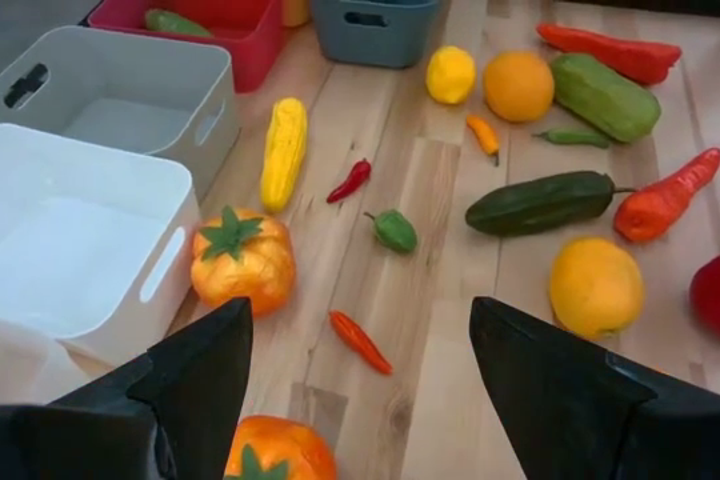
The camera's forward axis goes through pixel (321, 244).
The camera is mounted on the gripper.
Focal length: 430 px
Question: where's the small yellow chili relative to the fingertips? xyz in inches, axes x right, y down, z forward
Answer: [5.7, -4.9, 11.9]

